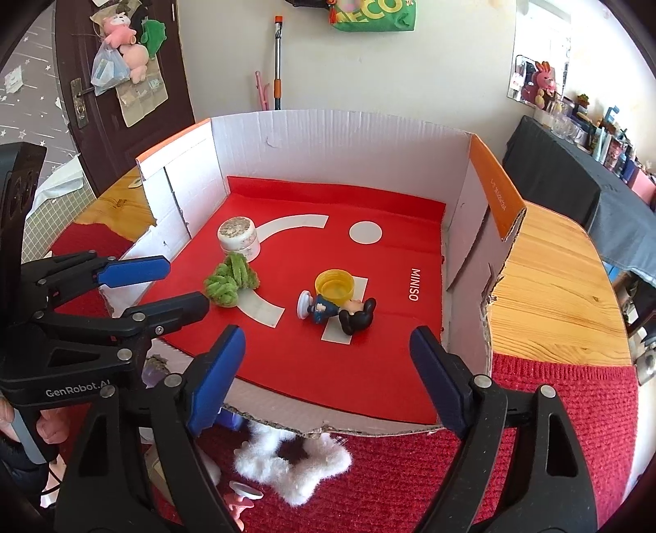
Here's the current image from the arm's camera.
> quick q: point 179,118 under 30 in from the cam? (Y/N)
N
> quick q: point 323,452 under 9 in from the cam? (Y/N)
Y
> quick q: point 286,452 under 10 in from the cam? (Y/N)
Y
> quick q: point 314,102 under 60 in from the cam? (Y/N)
Y
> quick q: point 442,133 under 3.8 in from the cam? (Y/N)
N
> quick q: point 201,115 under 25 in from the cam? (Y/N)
N
